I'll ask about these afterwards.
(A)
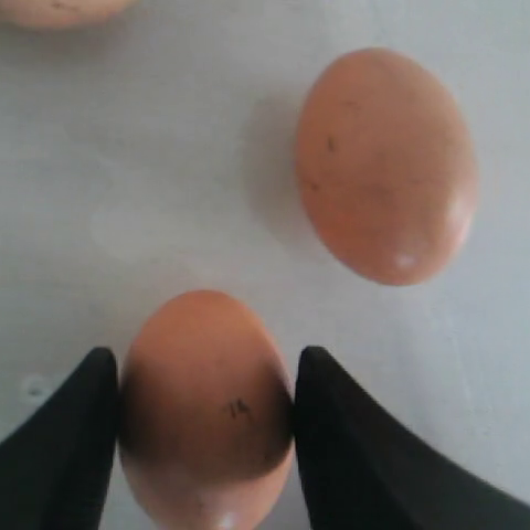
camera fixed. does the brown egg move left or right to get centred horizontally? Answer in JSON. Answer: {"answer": "left"}
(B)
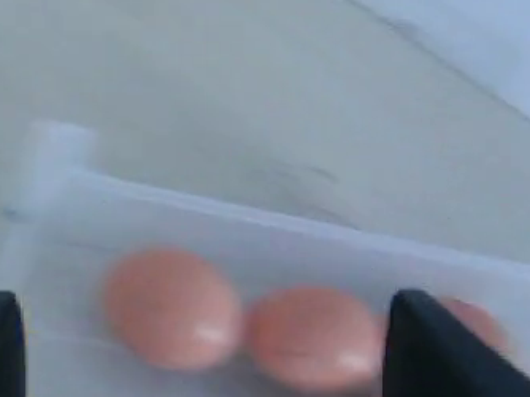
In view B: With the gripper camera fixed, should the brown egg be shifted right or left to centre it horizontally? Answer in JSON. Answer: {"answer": "right"}
